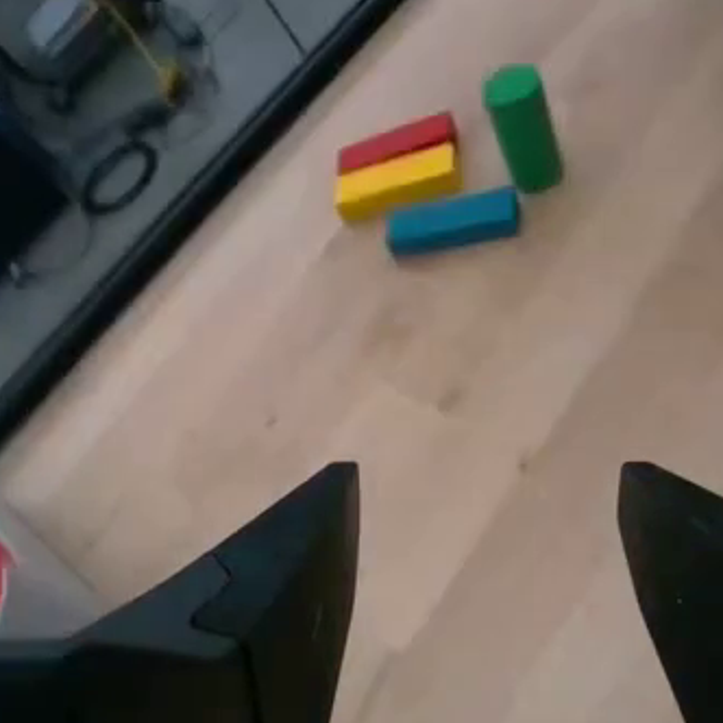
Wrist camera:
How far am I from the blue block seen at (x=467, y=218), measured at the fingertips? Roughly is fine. Looks like 29 cm.
